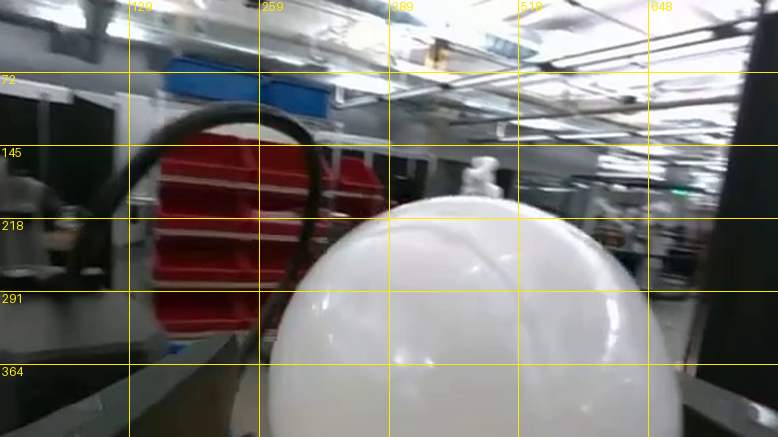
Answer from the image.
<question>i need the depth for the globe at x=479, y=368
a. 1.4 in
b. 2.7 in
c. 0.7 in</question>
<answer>b</answer>
